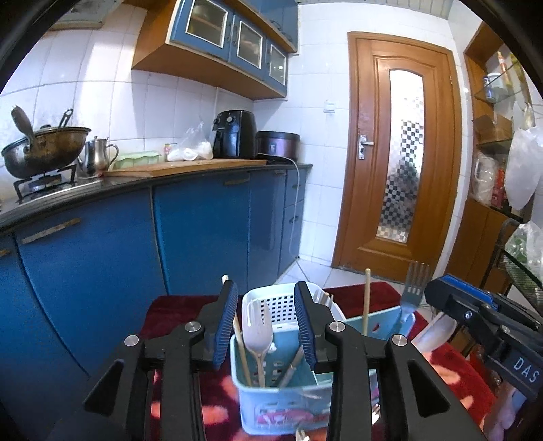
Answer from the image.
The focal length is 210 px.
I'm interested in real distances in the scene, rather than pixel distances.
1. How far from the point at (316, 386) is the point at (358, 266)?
1568mm.
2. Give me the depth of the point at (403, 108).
1026mm.
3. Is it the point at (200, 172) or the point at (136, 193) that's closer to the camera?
The point at (136, 193).
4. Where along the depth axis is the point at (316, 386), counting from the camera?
116mm.
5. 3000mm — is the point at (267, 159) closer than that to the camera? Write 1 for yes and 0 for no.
1
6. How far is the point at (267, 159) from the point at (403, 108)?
1041mm.
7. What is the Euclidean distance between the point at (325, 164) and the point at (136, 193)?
1303mm.
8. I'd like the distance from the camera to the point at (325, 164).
1427mm.
